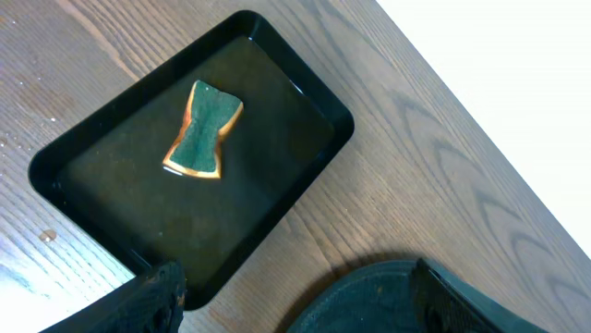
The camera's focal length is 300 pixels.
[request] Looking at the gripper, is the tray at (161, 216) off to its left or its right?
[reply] Left
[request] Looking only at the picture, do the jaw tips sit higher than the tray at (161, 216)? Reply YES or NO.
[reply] NO
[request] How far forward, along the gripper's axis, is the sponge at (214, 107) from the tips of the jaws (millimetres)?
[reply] About 229 mm
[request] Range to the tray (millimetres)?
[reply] About 294 mm
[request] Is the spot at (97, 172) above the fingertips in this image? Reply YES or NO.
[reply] YES
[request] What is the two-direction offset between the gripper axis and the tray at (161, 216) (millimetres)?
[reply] 135 mm to the left, 101 mm down
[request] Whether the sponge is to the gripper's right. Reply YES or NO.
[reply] NO
